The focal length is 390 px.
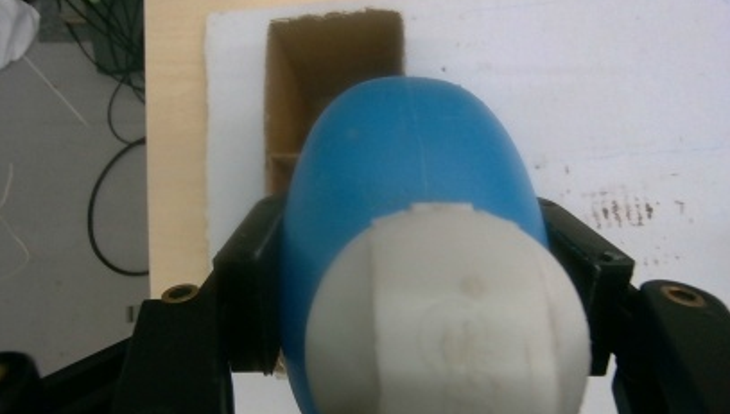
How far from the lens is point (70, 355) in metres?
1.153

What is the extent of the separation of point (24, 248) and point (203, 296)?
1502 mm

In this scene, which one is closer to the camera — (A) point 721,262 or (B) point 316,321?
(B) point 316,321

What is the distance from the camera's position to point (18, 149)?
3.951ft

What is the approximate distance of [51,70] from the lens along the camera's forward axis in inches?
47.87

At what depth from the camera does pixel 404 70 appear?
27.8 centimetres

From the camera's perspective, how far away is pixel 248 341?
0.079m

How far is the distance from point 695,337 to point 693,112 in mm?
478

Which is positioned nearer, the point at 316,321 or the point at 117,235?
the point at 316,321

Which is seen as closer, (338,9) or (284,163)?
(284,163)

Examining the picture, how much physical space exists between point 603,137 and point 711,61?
5.55 inches

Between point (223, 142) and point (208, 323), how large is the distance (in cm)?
42.0

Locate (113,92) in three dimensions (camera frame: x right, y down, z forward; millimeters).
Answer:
(-773, -354, 1192)

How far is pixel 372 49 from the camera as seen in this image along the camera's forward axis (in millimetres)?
324

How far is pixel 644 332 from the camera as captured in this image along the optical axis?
70 mm

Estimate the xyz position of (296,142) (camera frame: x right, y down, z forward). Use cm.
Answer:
(-6.2, -5.9, 35.6)

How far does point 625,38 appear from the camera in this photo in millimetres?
424

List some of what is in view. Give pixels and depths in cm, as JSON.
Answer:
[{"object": "blue box", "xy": [332, 72], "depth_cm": 36.7}]
